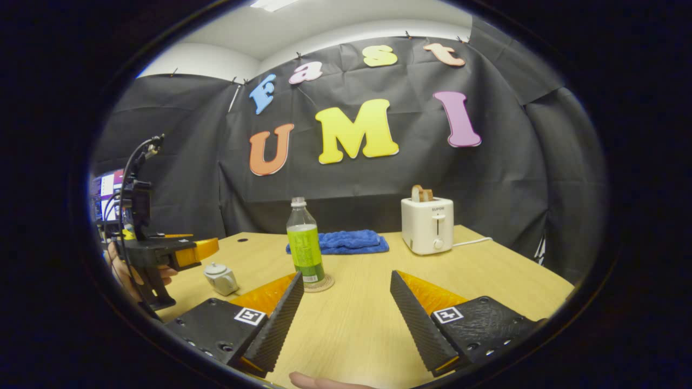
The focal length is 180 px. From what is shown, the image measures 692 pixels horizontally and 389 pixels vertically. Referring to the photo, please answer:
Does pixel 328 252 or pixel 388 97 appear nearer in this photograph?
pixel 328 252

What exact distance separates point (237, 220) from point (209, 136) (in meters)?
0.737

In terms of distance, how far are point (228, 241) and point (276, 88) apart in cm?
112.0

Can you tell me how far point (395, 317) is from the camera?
0.675ft

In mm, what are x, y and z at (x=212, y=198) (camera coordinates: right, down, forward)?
(-916, -7, 909)

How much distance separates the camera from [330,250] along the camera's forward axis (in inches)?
20.93

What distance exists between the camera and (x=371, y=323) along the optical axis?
0.201 m

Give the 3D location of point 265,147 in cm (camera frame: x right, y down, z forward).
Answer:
(-47.7, -33.3, 87.5)

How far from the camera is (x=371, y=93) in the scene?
703mm

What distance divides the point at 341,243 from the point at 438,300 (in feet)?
1.556

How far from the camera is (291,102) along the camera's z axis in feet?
2.763

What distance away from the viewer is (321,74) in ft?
2.610

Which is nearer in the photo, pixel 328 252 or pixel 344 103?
pixel 328 252

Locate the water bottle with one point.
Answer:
[305, 246]

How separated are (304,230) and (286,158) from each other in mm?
646

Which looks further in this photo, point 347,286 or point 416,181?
point 416,181

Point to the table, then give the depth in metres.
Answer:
[357,324], 0.201 metres

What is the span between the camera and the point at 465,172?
0.573m

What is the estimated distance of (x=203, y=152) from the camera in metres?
0.839
